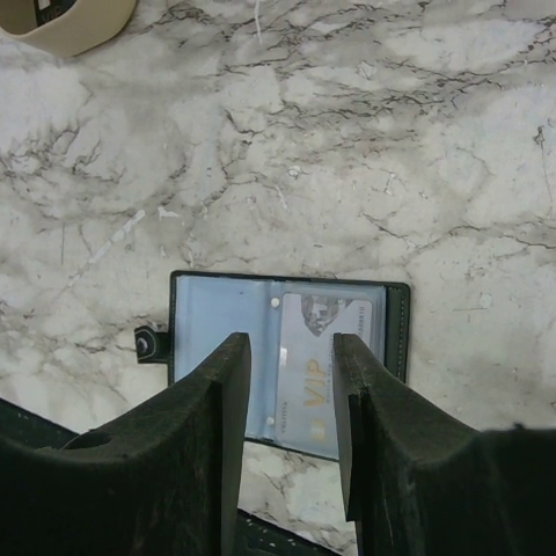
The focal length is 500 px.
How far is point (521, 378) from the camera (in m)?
0.249
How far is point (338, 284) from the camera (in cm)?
28.1
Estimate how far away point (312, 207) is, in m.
0.292
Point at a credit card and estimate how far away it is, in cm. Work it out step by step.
Location: (316, 315)
Edge pixels: (316, 453), (328, 297)
Size in pixels = √((328 − 316)² + (453 − 297)²) = 156 px
Actual size ≈ 8.9 cm
Distance from the camera = focal length × actual size / size in pixels = 500 × 8.9 / 156 = 28.5 cm
